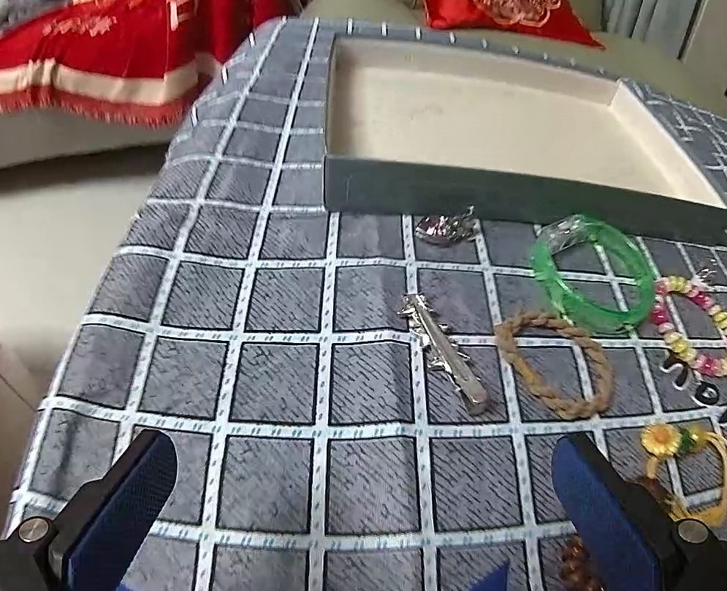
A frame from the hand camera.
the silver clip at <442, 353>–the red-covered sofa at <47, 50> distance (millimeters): 1095
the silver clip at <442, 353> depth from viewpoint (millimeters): 185
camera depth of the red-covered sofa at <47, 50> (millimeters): 726
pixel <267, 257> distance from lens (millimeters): 223
